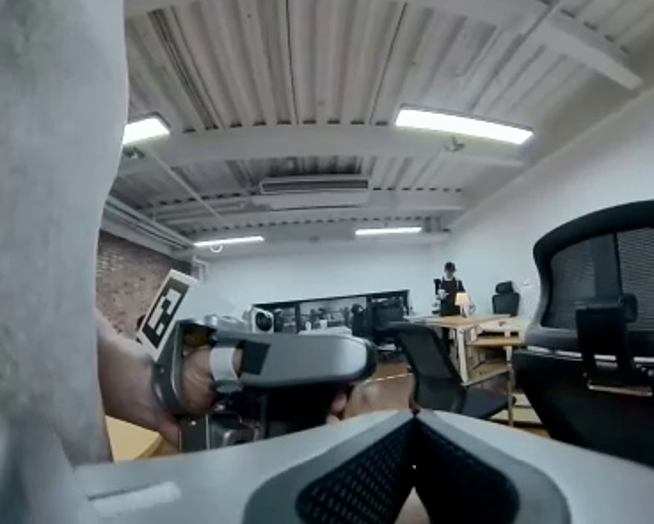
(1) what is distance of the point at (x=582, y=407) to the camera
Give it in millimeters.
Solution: approx. 252 millimeters
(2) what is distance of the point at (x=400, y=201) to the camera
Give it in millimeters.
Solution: approx. 4244 millimeters
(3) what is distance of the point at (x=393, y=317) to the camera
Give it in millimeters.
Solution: approx. 4776 millimeters
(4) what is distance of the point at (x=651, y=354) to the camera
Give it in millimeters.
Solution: approx. 137 millimeters
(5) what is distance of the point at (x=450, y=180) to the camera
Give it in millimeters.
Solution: approx. 3864 millimeters
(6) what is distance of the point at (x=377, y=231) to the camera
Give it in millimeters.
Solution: approx. 4643 millimeters
